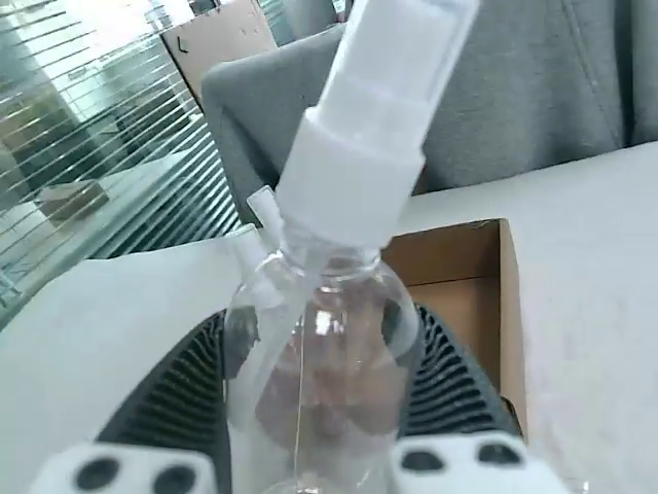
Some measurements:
Question: What's the distance to the point at (531, 95) from the camera position? Give it in inches. Return JSON.
Answer: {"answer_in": 15.9}

Question: What's the distance to the point at (233, 361) from the camera position? Give it in inches. Return JSON.
Answer: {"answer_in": 4.0}

Question: What's the distance to the point at (116, 393) from the camera position? Give it in inches. Return JSON.
Answer: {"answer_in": 18.8}

Question: What's the distance to the point at (571, 136) from the camera position? Give it in inches. Return JSON.
Answer: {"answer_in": 16.7}

Question: What's the distance to the point at (400, 29) from the camera position? Give it in inches. Return JSON.
Answer: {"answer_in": 2.6}

Question: What's the distance to the point at (589, 141) from the camera position? Give it in inches. Return JSON.
Answer: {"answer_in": 16.8}

Question: What is the depth value of the point at (574, 122)? Give it in inches. Return JSON.
Answer: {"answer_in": 16.2}

Question: How far from the point at (531, 95) is the point at (233, 361)? Give it in inches. Return JSON.
Answer: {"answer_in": 15.4}

